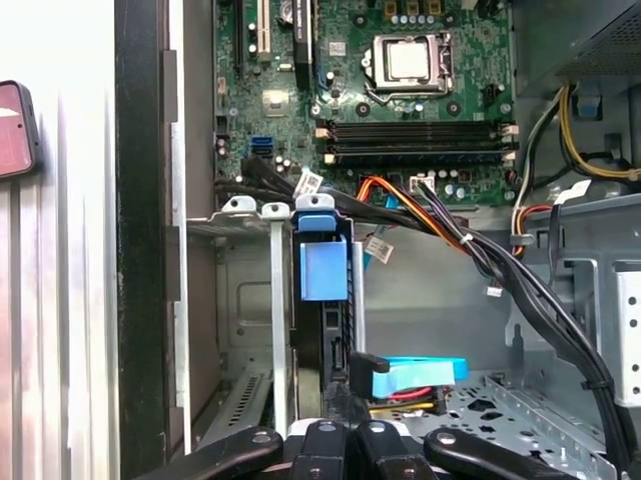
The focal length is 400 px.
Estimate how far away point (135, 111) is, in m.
0.16
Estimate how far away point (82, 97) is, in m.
0.33
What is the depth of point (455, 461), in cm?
9.8
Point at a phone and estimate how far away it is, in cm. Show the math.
Position in the image: (18, 129)
Edges: (20, 84), (20, 174)
Size in the image = 174 - 84 = 90 px
Physical size ≈ 7.4 cm
Depth = focal length × physical size / size in the image = 400 × 7.4 / 90 = 32.9 cm
